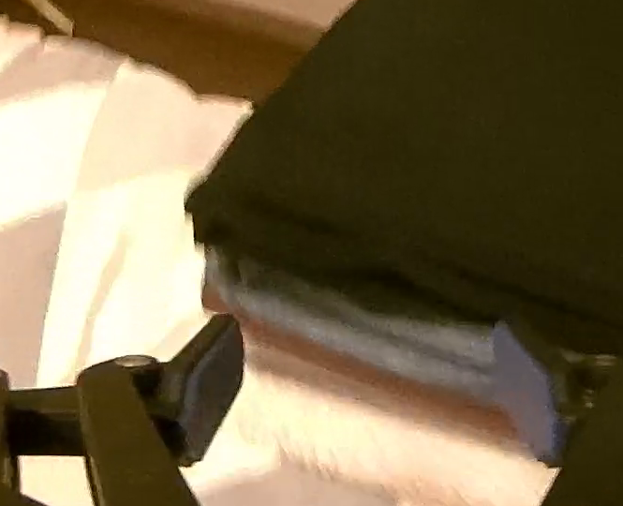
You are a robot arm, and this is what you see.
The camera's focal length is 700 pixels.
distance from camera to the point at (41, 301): 455 millimetres
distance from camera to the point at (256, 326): 331 millimetres
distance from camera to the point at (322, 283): 274 millimetres
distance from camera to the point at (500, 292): 230 millimetres
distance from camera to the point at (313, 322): 298 millimetres
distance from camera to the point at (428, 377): 285 millimetres
